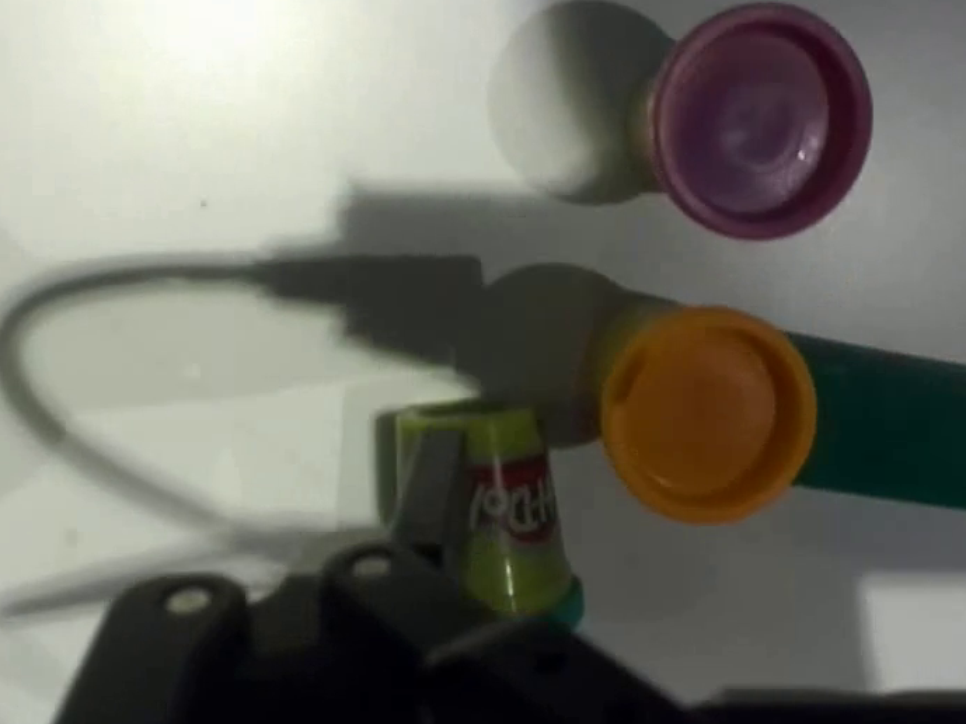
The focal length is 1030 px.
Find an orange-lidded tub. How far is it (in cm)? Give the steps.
Location: (708, 418)
Endpoints: (708, 306), (708, 524)
Size in the image = 524 − 306 = 218 px
Real size ≈ 5.2 cm
Depth = focal length × real size ÷ size in the image = 1030 × 5.2 ÷ 218 = 24.6 cm
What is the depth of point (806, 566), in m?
0.315
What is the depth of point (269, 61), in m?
0.257
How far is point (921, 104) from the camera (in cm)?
28.9
